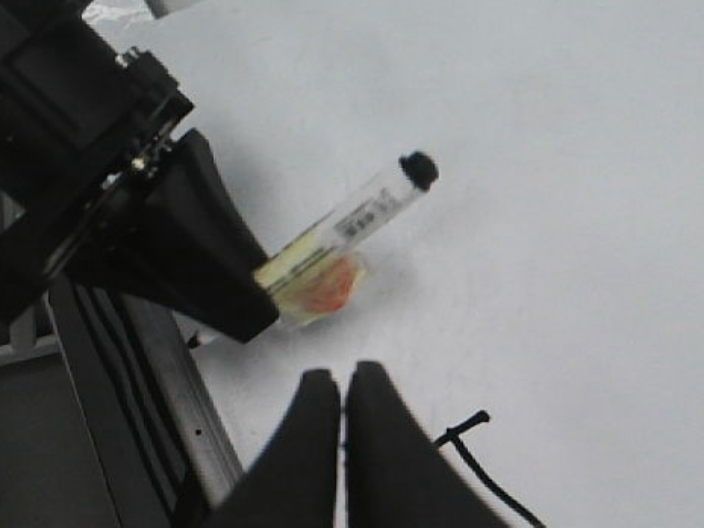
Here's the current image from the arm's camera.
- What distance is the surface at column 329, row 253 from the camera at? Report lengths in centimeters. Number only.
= 29.6
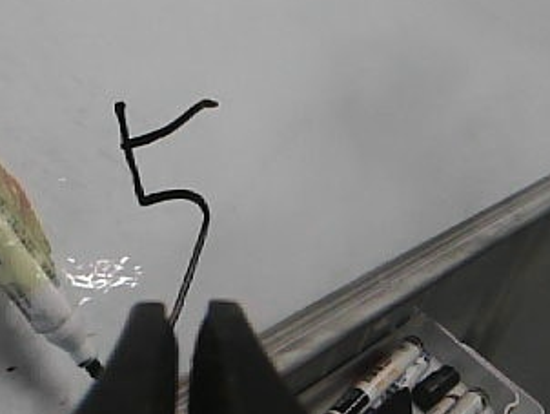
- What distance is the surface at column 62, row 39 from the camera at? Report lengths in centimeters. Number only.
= 30.7
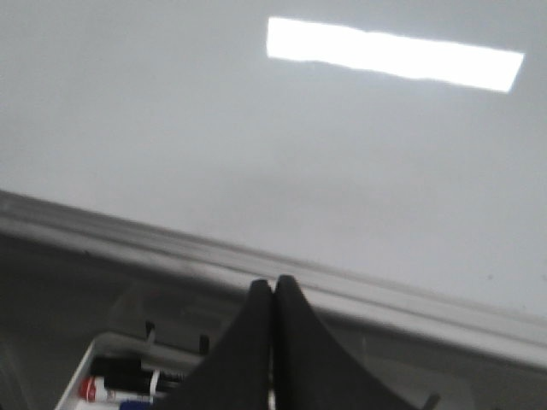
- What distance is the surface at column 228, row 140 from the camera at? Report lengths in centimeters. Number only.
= 21.3
